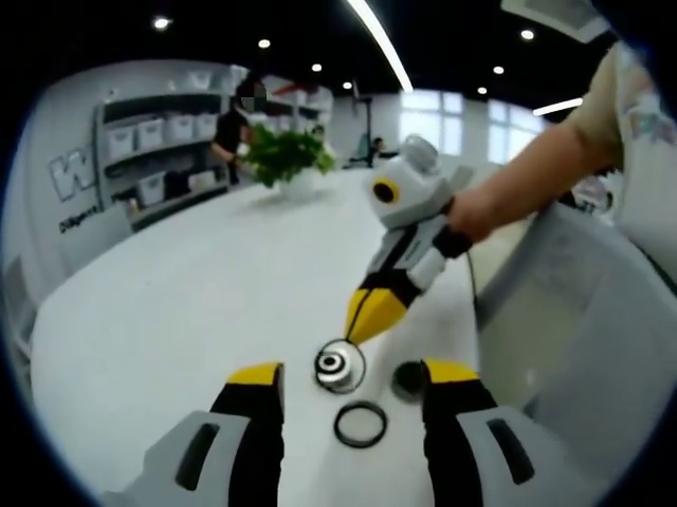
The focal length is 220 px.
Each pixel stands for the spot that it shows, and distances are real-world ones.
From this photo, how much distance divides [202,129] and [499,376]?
2.499 m

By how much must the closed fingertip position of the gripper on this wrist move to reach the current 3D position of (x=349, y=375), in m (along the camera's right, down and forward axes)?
(-0.001, 0.059, 0.091)

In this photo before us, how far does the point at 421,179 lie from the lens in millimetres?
182

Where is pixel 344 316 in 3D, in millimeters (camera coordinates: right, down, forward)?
(-3, 74, 285)

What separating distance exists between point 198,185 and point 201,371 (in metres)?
2.353

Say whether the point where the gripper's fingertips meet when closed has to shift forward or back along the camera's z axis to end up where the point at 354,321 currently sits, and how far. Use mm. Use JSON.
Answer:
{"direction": "forward", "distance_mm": 56}

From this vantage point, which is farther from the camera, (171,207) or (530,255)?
(171,207)

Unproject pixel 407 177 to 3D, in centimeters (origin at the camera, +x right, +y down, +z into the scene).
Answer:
(5.3, -7.1, 18.3)

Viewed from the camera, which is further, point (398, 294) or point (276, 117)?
point (276, 117)

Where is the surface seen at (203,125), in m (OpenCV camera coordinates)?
(-1.374, -1.287, 1.550)

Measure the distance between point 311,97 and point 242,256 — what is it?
12.848ft

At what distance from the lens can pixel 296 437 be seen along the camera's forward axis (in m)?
0.145

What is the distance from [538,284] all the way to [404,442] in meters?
0.237

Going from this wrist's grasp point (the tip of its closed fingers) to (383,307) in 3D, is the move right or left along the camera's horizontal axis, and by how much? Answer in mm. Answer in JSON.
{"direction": "right", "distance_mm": 23}

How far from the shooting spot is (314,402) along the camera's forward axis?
0.584 ft

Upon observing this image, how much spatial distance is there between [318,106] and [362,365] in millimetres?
4293

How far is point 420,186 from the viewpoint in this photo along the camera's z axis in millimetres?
181

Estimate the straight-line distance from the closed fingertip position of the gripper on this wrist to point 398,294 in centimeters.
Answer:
6.9

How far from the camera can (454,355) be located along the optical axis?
0.718ft

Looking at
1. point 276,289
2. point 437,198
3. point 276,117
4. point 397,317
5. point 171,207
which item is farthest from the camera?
point 276,117

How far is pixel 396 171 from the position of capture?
186 millimetres

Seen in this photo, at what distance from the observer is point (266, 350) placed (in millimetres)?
234

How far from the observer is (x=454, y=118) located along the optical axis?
145.62 inches

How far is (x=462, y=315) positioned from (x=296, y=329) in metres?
0.222

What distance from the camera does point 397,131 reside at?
4.226 metres

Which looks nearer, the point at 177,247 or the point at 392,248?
the point at 392,248

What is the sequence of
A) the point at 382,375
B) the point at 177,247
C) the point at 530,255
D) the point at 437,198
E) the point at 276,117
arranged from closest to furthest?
the point at 437,198 < the point at 382,375 < the point at 530,255 < the point at 177,247 < the point at 276,117
